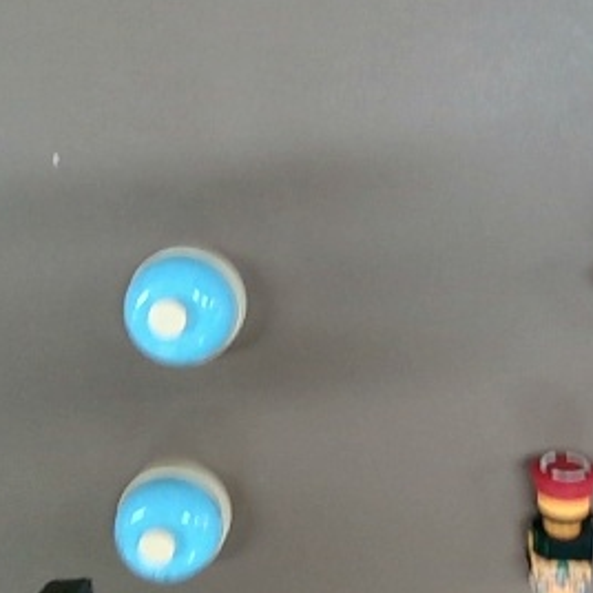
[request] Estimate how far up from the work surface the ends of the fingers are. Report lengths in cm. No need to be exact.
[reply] The tips are 31 cm up.
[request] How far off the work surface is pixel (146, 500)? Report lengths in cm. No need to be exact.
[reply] It's 3 cm up.
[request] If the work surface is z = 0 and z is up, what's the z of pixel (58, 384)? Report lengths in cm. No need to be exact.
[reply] Its height is 0 cm.
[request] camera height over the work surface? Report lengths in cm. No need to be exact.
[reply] It's 46 cm up.
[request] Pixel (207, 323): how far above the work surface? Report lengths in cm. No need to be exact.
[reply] Its height is 4 cm.
